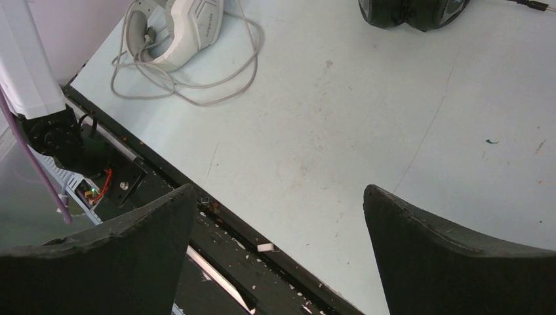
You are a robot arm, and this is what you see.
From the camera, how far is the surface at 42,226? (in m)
0.508

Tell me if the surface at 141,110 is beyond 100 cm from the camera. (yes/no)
No.

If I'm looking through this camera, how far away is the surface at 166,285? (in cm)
11.1

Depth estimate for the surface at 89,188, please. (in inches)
19.7

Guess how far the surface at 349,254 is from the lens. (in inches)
13.6

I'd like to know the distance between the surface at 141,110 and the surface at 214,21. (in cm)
20.9

